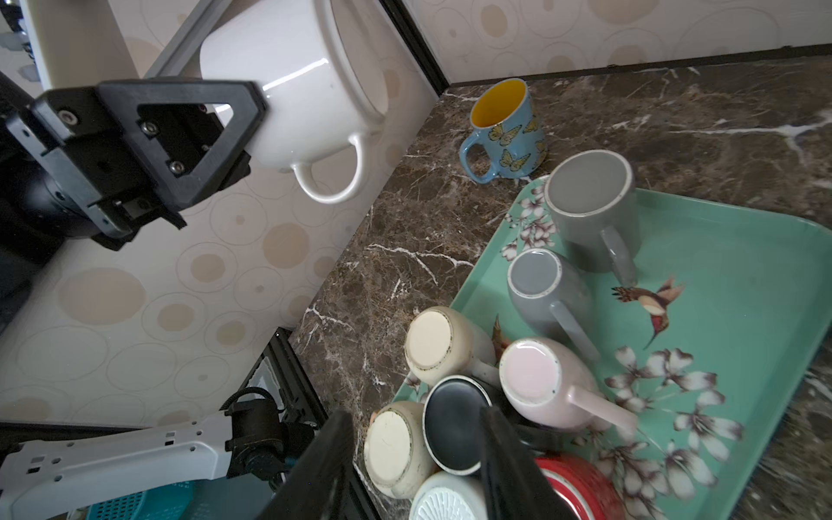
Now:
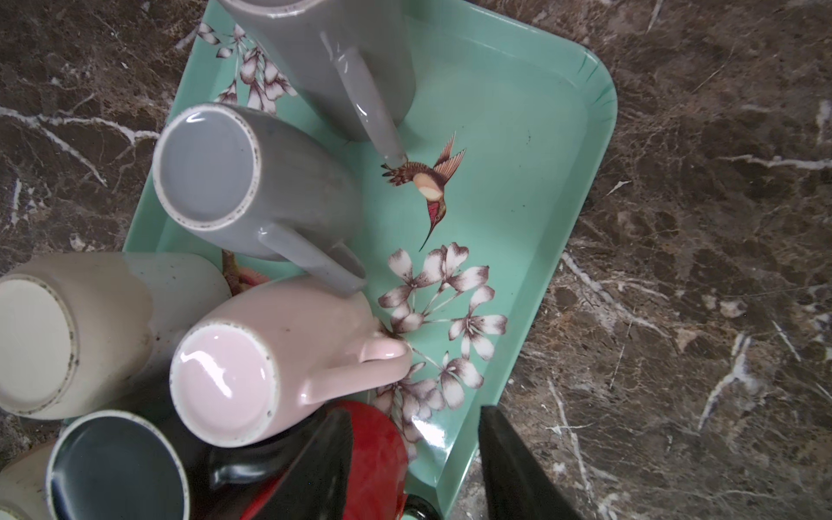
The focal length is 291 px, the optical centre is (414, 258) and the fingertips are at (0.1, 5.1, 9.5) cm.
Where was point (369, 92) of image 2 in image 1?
[618, 245]
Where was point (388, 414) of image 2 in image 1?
[610, 479]
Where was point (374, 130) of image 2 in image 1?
[619, 264]
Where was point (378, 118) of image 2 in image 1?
[621, 258]
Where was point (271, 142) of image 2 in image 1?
[564, 264]
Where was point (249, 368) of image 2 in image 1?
[545, 365]
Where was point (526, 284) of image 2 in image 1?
[763, 399]
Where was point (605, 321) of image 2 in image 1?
out of view
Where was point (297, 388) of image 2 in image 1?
[567, 388]
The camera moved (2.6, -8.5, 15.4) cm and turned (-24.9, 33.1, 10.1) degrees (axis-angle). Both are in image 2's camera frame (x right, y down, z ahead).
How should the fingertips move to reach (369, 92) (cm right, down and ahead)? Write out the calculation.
In image 1: (618, 245)
Lens distortion: small
Corrected for the turn = (618, 245) rotated by (24.9, -33.1, -10.1) degrees = (418, 100)
Parallax in x = 418 - 369 = 49 px
Pixels from centre = 418 - 414 = 4 px
Depth = (focal length · move right - pixels from centre · move ahead) / parallax = (291 · 2.6 - 4 · 15.4) / 49 = (756.6 - 61.6) / 49 = 695 / 49 = 14.2 cm
Right of the camera ≈ -2.2 cm
Down from the camera ≈ -7.5 cm
From the fingertips = (right, down, depth) - fingertips = (-2.2, -7.5, 14.2) - (0.1, 5.1, 9.5) = (-2.3, -12.6, 4.7) cm
Between the fingers? no
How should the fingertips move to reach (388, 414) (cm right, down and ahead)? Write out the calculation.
In image 1: (610, 479)
Lens distortion: small
Corrected for the turn = (610, 479) rotated by (24.9, -33.1, -10.1) degrees = (419, 288)
Parallax in y = 288 - 414 = -126 px
Pixels from centre = 288 - 258 = 30 px
Depth = (focal length · move down - pixels from centre · move ahead) / parallax = (291 · (-8.5) - 30 · 15.4) / (-126) = (-2473.5 - 462) / (-126) = -2935.5 / (-126) = 23.3 cm
Right of the camera ≈ -2.0 cm
Down from the camera ≈ 11.6 cm
From the fingertips = (right, down, depth) - fingertips = (-2.0, 11.6, 23.3) - (0.1, 5.1, 9.5) = (-2.1, 6.5, 13.8) cm
Between the fingers? no
